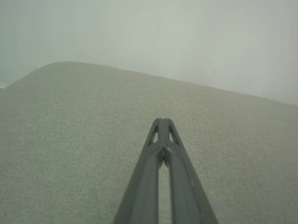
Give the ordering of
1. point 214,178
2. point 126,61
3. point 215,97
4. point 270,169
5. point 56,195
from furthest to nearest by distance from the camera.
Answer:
point 126,61 → point 215,97 → point 270,169 → point 214,178 → point 56,195

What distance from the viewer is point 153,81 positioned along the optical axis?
431 mm

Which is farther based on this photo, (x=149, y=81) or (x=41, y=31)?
(x=41, y=31)

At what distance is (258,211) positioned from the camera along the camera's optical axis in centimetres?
18.8

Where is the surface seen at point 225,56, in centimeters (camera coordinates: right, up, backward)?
(31.7, 22.9, -60.5)

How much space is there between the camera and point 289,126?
0.35m

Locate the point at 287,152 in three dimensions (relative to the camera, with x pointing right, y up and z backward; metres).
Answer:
(0.279, -0.080, -0.273)

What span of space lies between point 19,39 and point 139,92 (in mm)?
634

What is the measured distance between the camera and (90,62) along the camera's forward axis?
662 mm

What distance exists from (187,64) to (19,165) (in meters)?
0.62

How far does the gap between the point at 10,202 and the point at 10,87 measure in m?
0.28

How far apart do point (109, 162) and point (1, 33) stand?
0.79 m

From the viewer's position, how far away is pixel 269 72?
0.62m

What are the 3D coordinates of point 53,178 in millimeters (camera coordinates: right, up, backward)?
(-120, -83, -187)

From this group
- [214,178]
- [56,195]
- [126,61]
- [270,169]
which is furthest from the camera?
[126,61]

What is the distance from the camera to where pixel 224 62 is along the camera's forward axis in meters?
0.62

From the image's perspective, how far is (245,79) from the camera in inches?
25.62

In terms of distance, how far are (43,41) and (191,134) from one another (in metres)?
0.71

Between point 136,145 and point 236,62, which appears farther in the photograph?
point 236,62

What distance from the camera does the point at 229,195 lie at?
199mm

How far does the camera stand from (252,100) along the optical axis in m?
0.45

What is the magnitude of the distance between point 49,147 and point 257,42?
2.445 feet

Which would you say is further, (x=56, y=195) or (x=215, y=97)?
(x=215, y=97)
